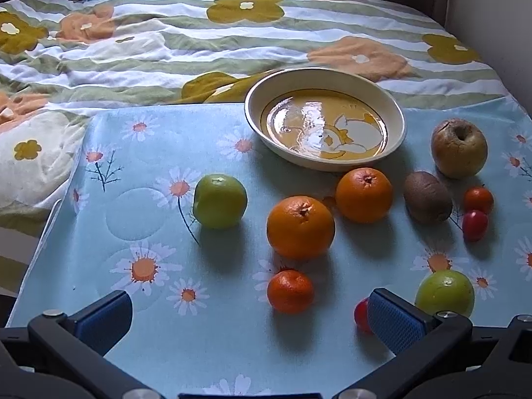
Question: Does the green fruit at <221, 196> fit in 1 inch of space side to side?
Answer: No

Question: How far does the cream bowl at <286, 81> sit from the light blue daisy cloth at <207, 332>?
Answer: Approximately 13.8 inches

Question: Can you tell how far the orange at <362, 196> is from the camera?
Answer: Approximately 13.2 inches

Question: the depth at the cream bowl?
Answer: Approximately 19.0 inches

